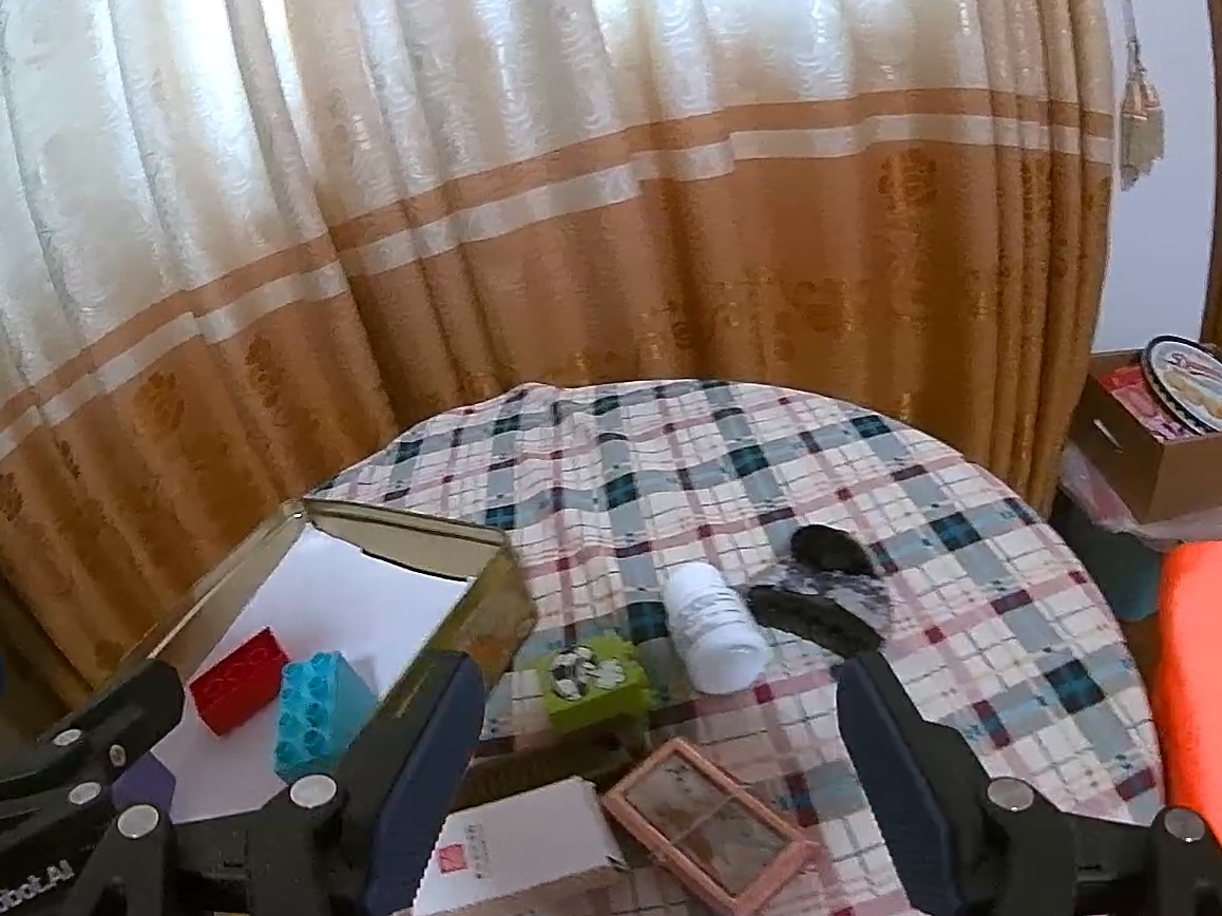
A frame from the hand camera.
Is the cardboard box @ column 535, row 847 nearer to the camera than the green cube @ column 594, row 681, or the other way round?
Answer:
The cardboard box
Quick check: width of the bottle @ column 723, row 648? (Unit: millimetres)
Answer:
33 mm
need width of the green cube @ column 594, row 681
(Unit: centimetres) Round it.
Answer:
4 cm
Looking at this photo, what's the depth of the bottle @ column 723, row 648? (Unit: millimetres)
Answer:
254 mm
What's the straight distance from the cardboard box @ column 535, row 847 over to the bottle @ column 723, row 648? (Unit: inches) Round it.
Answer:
4 in
